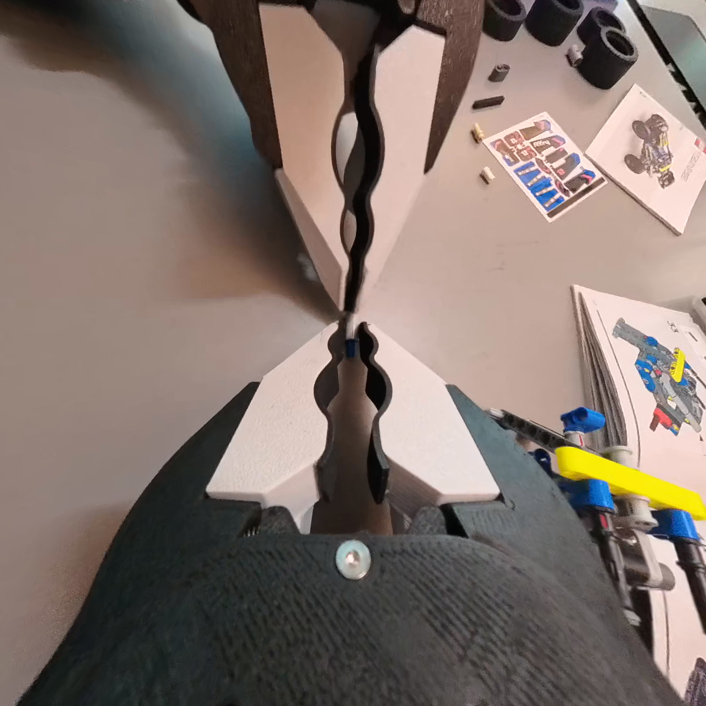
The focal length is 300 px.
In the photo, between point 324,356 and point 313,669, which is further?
point 324,356

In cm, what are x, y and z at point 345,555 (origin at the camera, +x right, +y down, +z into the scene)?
(-0.1, 3.5, 5.2)

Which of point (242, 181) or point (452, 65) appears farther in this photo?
point (242, 181)

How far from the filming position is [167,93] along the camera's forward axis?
0.169 m

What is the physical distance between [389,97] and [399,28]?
2.2 centimetres

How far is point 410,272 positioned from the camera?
17.5 cm

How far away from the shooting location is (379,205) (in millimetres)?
120

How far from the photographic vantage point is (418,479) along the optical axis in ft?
0.217

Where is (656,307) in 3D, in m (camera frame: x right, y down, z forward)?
(0.221, -0.033, 0.215)

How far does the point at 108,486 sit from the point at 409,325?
0.499 ft

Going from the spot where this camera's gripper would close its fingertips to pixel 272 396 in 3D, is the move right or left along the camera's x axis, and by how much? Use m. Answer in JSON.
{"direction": "left", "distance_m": 0.024}

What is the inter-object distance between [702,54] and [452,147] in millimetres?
423

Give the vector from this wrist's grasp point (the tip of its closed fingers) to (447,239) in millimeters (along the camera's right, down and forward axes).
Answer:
(60, -58, 36)

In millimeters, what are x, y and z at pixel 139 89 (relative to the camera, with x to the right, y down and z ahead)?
(-119, -147, 166)

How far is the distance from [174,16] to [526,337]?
0.970ft

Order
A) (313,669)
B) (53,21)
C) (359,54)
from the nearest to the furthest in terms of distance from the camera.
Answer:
(313,669), (359,54), (53,21)

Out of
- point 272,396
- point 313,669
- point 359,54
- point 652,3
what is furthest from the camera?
point 652,3

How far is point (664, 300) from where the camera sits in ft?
0.719

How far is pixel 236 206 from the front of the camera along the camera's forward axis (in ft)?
0.527

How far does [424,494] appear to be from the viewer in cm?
6.5

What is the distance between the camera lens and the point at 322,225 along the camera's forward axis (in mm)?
117

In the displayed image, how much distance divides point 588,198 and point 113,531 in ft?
1.160

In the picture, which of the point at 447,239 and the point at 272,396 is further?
the point at 447,239

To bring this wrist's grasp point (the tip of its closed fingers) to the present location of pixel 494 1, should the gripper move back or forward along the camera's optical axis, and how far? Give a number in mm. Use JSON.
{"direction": "forward", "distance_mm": 108}

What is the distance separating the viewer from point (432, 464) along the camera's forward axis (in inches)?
2.74

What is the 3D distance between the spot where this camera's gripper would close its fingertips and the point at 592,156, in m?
0.263

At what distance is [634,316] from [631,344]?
0.030m
